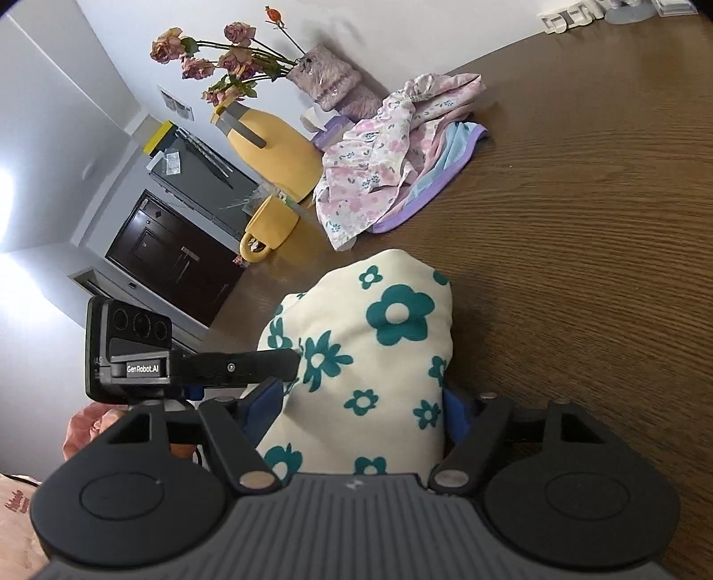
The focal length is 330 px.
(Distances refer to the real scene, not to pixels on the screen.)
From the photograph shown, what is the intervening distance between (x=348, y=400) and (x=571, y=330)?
101 millimetres

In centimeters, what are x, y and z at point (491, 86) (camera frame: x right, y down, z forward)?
(16.9, -27.4, 32.9)

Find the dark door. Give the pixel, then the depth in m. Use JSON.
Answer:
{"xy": [178, 254], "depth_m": 4.036}

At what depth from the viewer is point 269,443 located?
0.143m

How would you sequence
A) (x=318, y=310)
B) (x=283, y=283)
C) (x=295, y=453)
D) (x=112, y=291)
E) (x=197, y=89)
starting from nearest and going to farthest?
(x=295, y=453) → (x=318, y=310) → (x=283, y=283) → (x=197, y=89) → (x=112, y=291)

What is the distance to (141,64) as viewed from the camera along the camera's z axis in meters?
1.513

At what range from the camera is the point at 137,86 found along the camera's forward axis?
2090mm

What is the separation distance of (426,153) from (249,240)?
0.491 m

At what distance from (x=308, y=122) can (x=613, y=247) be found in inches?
31.01

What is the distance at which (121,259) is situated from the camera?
375.3 cm

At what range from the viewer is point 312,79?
657mm

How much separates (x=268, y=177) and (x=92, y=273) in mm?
4176

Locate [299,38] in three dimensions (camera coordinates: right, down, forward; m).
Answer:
(-0.154, -0.709, 0.667)

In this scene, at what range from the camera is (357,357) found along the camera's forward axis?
0.144 metres

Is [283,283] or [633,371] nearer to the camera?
[633,371]

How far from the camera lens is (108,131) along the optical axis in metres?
2.828

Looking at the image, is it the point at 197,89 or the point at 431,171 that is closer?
the point at 431,171

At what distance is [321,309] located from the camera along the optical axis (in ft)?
0.560
